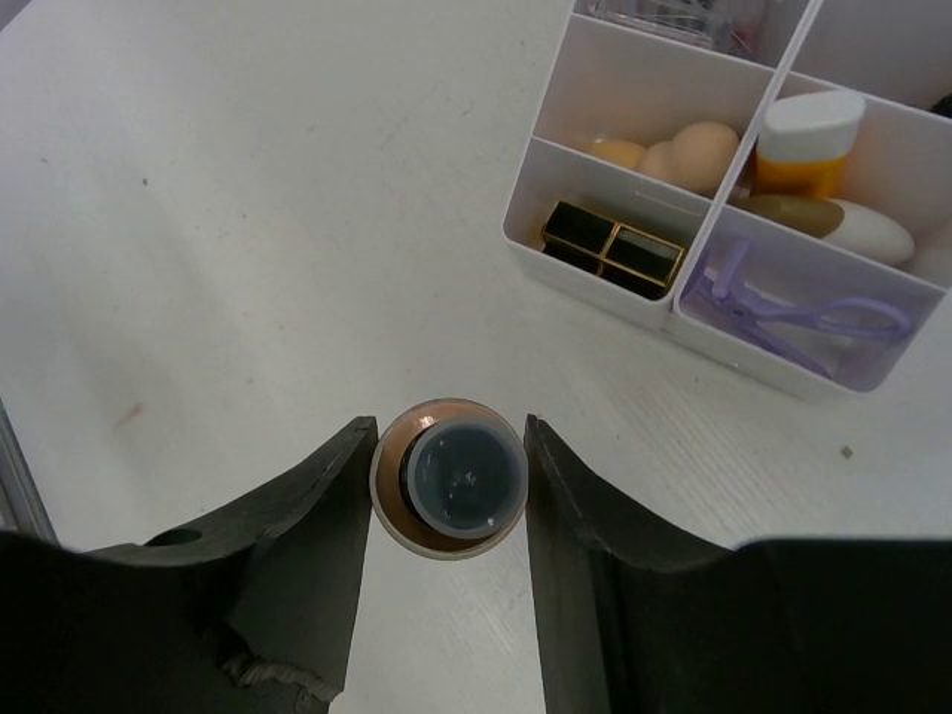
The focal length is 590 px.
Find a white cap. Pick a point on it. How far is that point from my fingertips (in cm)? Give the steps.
Where the fingertips would meet: at (451, 430), depth ≈ 14.9 cm
White cap: at (808, 127), depth ≈ 22.9 cm
Ahead = object depth - fingertip depth = 22.9 - 14.9 = 8.0 cm
Right of the fingertips ≈ 13.8 cm
Down from the fingertips ≈ -11.1 cm
Total distance = sqrt(ahead^2 + right^2 + down^2) = sqrt(8.0^2 + 13.8^2 + (-11.1)^2) = 19.4 cm
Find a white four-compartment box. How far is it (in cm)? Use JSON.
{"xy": [626, 82], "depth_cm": 28.5}
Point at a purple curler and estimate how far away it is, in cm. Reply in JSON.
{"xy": [725, 293], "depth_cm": 27.1}
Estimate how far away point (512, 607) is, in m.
0.343
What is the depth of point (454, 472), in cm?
10.5
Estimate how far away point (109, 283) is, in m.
0.465
